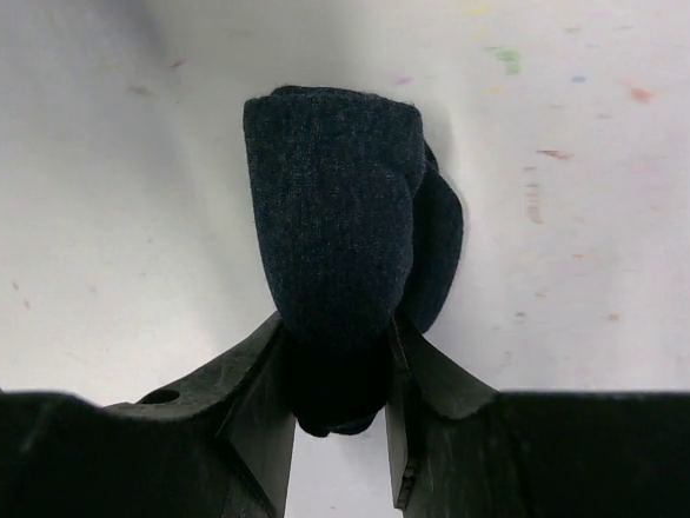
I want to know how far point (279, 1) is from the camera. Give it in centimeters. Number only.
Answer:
12.5
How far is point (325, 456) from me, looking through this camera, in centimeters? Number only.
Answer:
19.2
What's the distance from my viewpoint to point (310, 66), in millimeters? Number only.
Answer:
131
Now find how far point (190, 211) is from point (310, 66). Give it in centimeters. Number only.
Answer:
6.0
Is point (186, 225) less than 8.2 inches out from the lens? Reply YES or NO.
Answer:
YES
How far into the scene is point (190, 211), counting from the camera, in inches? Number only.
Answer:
6.0
